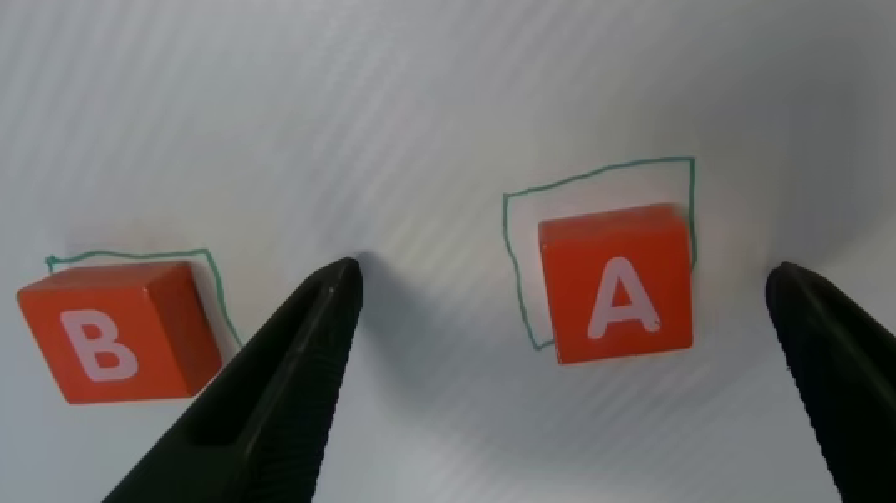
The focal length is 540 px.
What width must the gripper clear to close on the block @ (621,284) in inches?
=> approx. 1.2 inches
